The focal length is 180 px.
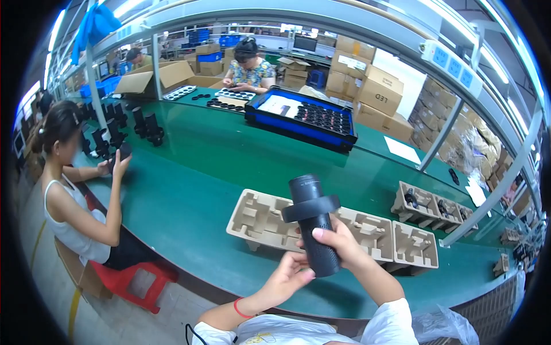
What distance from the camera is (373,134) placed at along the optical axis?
3.662 feet

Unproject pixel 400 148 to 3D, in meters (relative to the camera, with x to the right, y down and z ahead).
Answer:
(0.816, -0.154, 1.016)

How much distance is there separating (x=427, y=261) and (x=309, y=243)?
1.459 feet

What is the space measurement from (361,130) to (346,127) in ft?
0.674

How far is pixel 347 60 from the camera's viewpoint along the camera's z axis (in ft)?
4.644

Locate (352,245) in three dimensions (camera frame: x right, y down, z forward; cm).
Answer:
(11.4, 12.2, 25.6)

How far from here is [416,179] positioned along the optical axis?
1112 millimetres

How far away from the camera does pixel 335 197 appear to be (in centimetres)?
28.2

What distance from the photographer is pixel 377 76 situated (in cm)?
117.5

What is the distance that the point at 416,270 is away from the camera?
0.398m

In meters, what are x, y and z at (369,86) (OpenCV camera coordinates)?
(0.730, -0.705, 1.225)

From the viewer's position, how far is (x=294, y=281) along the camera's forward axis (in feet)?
0.812

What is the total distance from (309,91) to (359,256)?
168.8 centimetres

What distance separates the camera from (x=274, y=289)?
24.8cm

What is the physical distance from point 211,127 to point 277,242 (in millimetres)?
700

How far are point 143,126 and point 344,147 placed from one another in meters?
1.052

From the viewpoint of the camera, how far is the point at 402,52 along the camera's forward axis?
0.504 m
